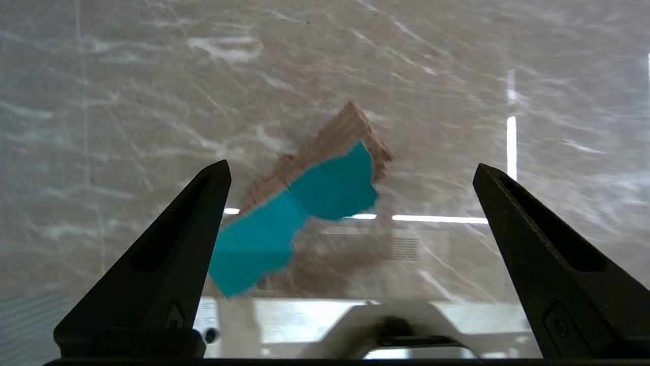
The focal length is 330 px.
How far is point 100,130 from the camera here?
0.185 m

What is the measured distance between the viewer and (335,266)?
0.623ft

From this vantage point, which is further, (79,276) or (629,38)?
(629,38)

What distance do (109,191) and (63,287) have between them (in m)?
0.055

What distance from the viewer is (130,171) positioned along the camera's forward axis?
0.184 metres

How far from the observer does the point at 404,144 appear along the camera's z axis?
20.2 cm

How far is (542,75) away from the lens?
0.706 feet

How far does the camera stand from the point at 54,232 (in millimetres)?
177

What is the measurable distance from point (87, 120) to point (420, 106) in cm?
19.3

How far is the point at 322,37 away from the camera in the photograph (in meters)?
0.203

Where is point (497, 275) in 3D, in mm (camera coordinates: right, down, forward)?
(105, 54, 199)

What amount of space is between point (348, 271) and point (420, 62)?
0.135m

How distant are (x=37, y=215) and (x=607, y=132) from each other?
344 mm

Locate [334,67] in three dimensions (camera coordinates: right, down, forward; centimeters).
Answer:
(0.7, -7.2, 20.2)

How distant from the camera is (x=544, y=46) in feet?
0.714

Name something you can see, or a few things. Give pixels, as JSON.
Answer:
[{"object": "strip", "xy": [295, 213]}]
